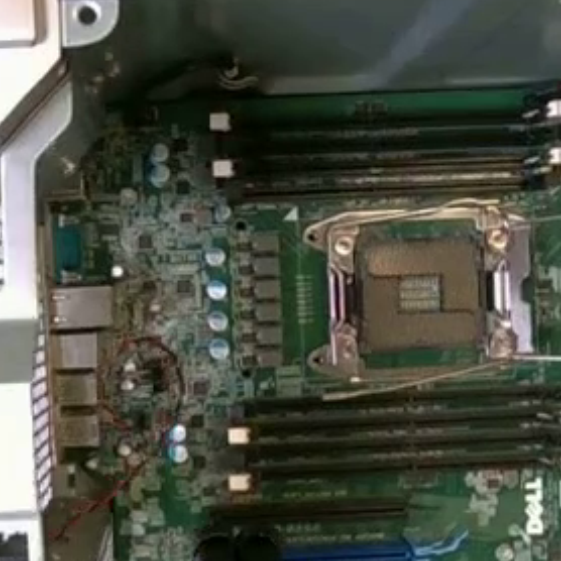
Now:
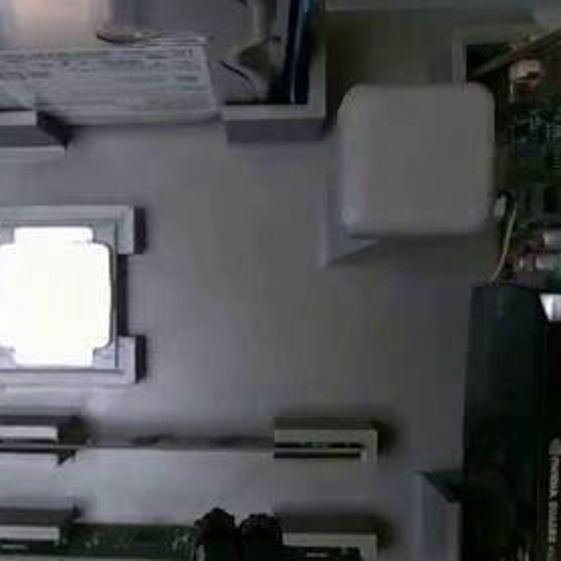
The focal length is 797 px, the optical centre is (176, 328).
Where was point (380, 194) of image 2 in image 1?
out of view
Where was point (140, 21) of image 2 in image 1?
out of view
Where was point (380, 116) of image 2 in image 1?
out of view
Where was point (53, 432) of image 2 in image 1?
out of view
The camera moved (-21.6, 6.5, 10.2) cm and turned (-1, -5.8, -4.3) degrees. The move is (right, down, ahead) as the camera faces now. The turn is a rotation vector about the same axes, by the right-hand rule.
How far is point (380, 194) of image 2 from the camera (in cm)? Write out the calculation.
Same point in image 1: out of view, so can't triangulate
Estimated depth ~ 15.0 cm
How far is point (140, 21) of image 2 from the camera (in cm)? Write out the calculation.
Same point in image 1: out of view, so can't triangulate
Estimated depth ~ 17.5 cm
